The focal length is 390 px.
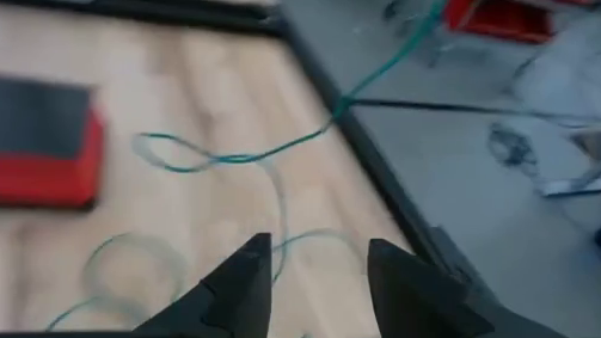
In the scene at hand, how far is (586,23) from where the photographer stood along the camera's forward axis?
211.90 inches

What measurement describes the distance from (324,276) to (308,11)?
2713 millimetres

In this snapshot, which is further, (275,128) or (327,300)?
(275,128)

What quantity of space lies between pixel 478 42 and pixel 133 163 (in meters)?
3.119

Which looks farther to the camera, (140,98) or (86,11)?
(86,11)

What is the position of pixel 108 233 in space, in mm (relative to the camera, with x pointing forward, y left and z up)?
(305, 156, -52)

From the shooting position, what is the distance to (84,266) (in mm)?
279

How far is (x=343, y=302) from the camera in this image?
340 millimetres

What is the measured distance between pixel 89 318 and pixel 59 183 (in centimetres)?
10.4

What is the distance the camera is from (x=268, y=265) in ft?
0.286

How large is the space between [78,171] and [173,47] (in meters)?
0.288

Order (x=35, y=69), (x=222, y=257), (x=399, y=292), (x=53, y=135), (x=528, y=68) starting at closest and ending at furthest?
1. (x=399, y=292)
2. (x=53, y=135)
3. (x=222, y=257)
4. (x=35, y=69)
5. (x=528, y=68)

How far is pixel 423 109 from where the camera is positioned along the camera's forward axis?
7.736ft

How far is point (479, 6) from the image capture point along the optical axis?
2814mm

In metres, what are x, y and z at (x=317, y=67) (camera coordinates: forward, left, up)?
(0.586, -0.024, 0.151)

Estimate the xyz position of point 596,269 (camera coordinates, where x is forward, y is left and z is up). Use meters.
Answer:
(1.859, -1.410, -0.480)

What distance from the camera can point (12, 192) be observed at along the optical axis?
0.911ft

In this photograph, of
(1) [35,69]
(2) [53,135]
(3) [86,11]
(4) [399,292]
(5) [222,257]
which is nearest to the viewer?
(4) [399,292]

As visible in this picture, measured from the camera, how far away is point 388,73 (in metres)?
2.529

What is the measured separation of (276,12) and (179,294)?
1.699 feet

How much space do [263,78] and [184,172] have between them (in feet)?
0.733

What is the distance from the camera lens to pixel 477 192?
6.379 feet
